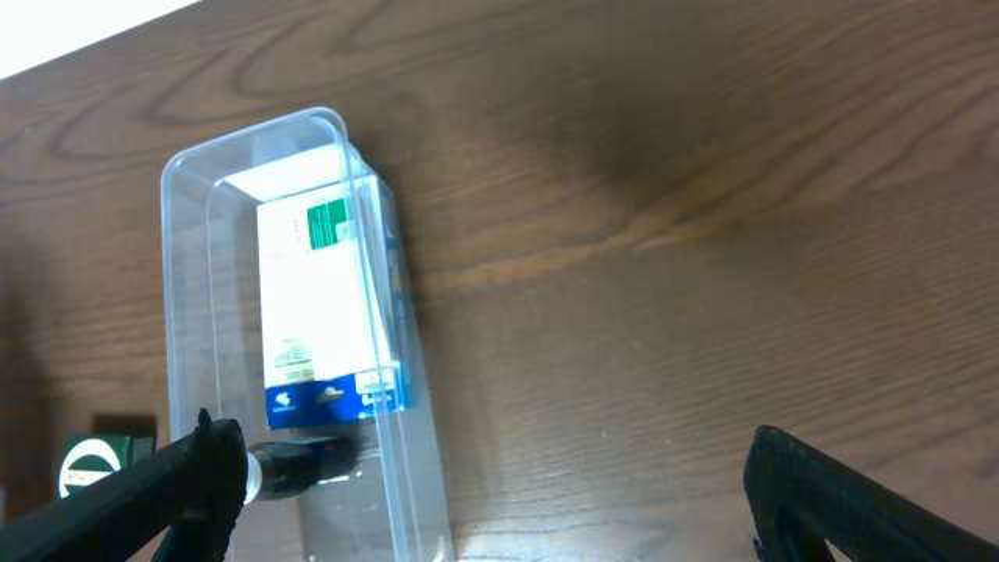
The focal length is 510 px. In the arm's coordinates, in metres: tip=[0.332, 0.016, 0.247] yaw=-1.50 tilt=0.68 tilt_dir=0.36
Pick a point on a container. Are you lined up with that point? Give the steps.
Container: at (369, 515)
Spot straight below the gripper: (581, 412)
Offset right in the image ≈ -0.150 m
Offset up in the image ≈ -0.074 m
Image right, in the arm's axes = (cos(yaw), sin(yaw)) = (cos(-1.50), sin(-1.50)) = (0.071, -0.997)
Image up, in the arm's axes = (-sin(yaw), cos(yaw)) = (0.997, 0.071)
Move = offset right * image right + offset up * image up = -0.150 * (0.071, -0.997) + (-0.074) * (0.997, 0.071) = (-0.084, 0.144) m
Goal = tip + move = (0.332, 0.016) + (-0.084, 0.144) = (0.248, 0.160) m
Distance to move = sqrt((-0.084)^2 + 0.144^2) = 0.167 m
Lined up (within 0.02 m)? 0.167 >= 0.02, so no
